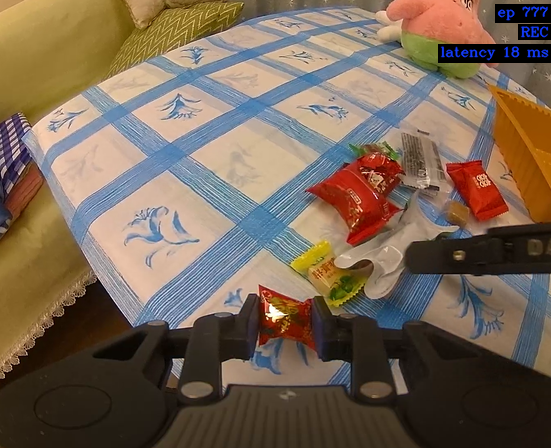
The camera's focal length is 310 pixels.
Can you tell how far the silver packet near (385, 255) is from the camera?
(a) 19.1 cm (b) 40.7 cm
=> (a) 19.1 cm
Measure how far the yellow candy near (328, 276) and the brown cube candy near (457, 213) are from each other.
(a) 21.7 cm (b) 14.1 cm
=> (b) 14.1 cm
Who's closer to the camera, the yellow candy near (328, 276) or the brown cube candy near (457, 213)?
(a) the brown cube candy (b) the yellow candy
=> (b) the yellow candy
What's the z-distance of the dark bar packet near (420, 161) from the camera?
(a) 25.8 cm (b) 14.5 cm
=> (a) 25.8 cm
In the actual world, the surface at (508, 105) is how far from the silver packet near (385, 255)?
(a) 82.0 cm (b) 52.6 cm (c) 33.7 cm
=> (c) 33.7 cm
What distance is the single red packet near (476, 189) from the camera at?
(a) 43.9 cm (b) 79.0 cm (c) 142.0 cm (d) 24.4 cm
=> (d) 24.4 cm
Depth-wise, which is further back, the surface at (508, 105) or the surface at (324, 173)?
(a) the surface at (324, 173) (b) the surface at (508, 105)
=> (b) the surface at (508, 105)
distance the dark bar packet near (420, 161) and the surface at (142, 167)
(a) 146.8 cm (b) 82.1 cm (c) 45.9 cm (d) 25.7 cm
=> (d) 25.7 cm
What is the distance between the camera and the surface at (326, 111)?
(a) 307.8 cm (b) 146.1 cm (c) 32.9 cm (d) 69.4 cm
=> (c) 32.9 cm
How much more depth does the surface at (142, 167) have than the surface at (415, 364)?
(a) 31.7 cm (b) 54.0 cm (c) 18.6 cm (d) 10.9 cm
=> (c) 18.6 cm
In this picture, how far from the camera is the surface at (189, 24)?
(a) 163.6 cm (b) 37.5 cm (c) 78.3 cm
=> (c) 78.3 cm
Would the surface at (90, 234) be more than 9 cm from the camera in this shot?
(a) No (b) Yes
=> (b) Yes
